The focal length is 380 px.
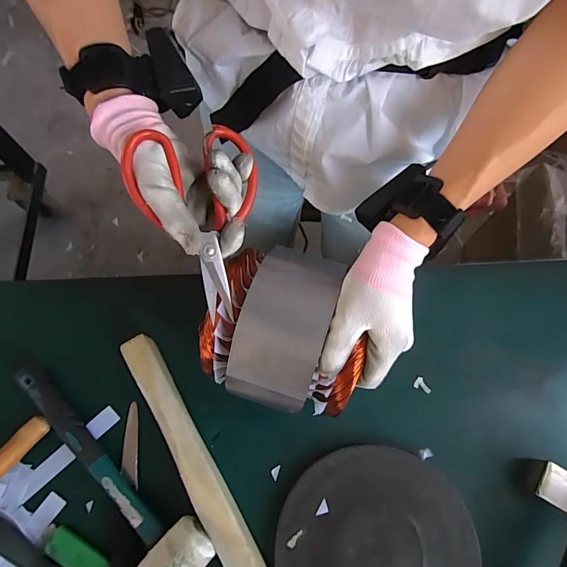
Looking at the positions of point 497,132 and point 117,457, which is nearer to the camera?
point 497,132

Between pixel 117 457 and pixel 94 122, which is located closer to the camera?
pixel 94 122

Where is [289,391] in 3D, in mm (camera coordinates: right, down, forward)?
(5, 91, 310)

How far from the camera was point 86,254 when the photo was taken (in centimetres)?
127.9

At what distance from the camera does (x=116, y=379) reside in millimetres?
433

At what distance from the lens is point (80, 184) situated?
4.490 ft

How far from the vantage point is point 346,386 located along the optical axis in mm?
314

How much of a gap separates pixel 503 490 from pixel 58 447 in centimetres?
47.7

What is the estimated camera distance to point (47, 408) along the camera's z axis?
0.391m

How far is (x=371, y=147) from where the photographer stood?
0.340 m

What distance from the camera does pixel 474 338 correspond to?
439 mm

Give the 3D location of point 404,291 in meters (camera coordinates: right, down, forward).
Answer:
(0.099, 0.007, 0.307)

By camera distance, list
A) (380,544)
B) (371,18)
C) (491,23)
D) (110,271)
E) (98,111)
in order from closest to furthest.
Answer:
(491,23)
(371,18)
(98,111)
(380,544)
(110,271)

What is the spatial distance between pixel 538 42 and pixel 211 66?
0.256m

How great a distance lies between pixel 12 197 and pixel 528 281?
1371 millimetres

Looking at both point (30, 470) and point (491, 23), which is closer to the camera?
point (491, 23)

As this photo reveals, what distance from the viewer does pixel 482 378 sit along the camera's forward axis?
0.424 m

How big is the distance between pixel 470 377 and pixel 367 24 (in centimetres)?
36.1

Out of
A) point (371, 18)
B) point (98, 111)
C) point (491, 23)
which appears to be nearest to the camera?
point (491, 23)

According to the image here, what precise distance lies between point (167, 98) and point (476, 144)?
248 millimetres

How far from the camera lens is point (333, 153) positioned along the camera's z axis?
0.345m

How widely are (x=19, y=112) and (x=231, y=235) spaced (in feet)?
5.280

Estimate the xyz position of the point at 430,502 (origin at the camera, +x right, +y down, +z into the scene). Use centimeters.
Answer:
(14.9, 22.4, 37.0)
